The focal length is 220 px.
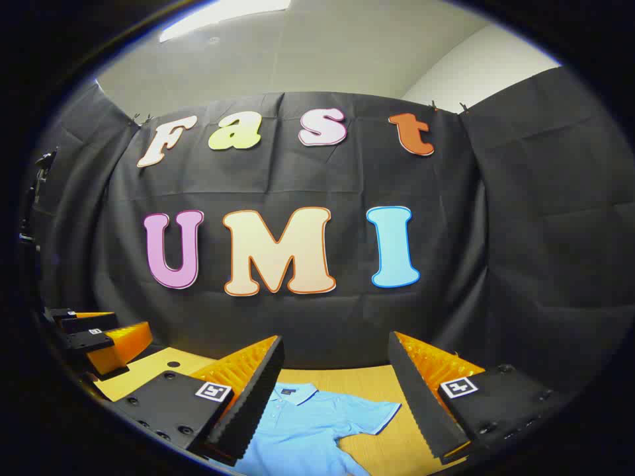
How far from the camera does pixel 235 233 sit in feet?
2.103

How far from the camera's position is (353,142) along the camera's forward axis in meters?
0.767

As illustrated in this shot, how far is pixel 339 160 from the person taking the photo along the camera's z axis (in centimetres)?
74.1

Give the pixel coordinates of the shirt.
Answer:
[304, 429]

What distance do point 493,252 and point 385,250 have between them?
0.507 m

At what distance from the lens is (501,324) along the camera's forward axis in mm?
551

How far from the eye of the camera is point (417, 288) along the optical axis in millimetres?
643

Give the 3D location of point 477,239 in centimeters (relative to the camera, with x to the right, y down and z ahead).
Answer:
(66.2, 0.3, 69.5)

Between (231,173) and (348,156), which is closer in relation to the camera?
(231,173)

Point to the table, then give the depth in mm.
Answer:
(370, 383), 479 mm

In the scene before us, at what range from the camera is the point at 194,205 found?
0.644m

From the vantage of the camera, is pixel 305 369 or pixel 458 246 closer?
pixel 305 369

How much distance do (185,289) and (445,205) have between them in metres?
1.021

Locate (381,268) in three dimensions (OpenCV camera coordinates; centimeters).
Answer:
(20.5, 11.0, 65.3)

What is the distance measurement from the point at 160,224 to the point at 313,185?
0.572 m

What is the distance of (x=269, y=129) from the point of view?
738mm

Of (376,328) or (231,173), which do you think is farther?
(231,173)

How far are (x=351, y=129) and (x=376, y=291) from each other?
2.434 feet

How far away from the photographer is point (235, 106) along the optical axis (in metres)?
0.741
